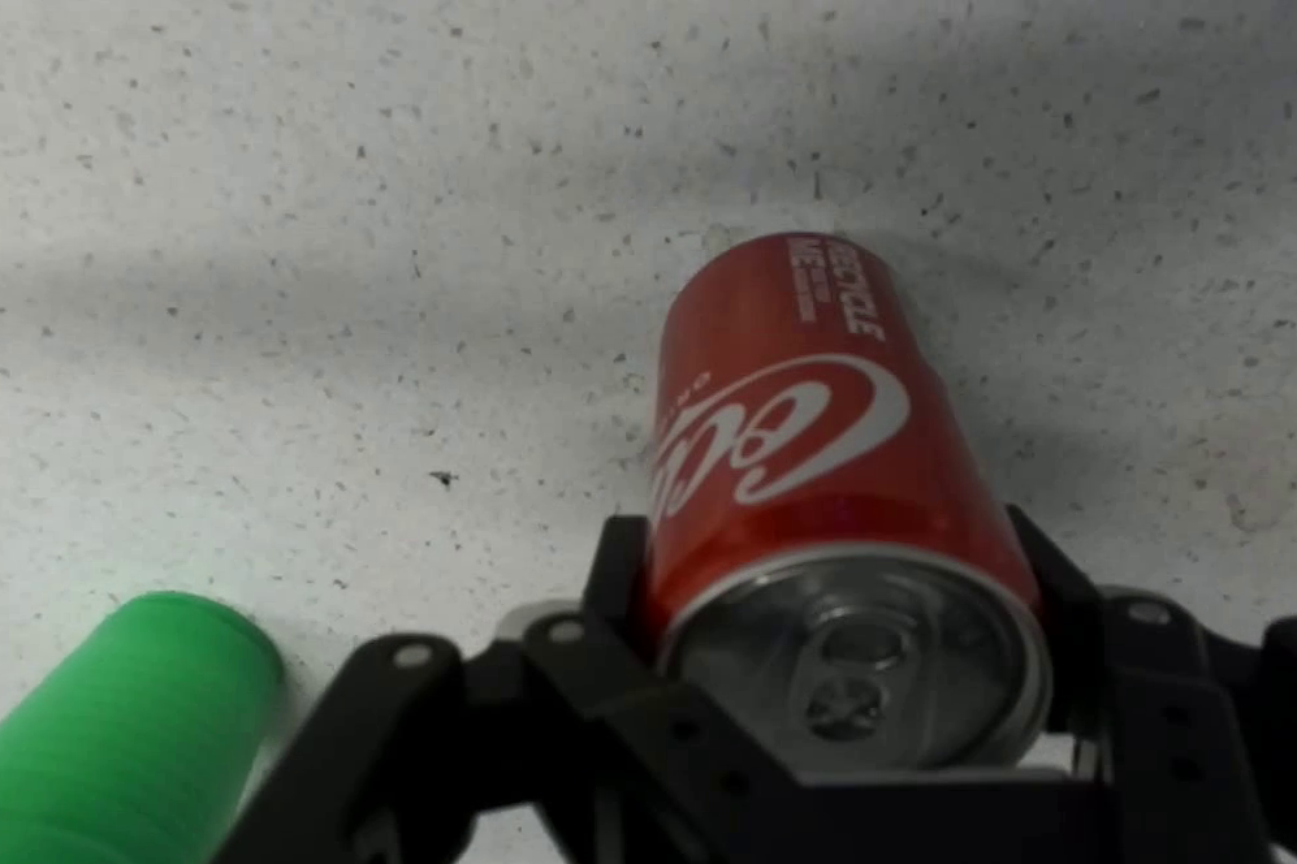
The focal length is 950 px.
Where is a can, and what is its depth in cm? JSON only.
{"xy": [837, 570], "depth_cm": 11.9}
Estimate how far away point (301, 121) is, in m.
0.204
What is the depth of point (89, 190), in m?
0.218
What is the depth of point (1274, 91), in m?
0.180
